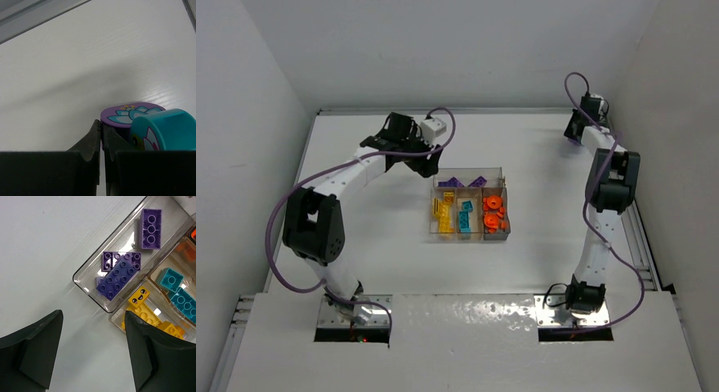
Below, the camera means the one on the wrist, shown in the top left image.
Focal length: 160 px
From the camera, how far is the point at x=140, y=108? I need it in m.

0.160

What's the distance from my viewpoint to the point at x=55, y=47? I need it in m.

0.204

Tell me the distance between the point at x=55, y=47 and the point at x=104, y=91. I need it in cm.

8.3

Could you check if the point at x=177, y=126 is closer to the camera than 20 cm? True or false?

true

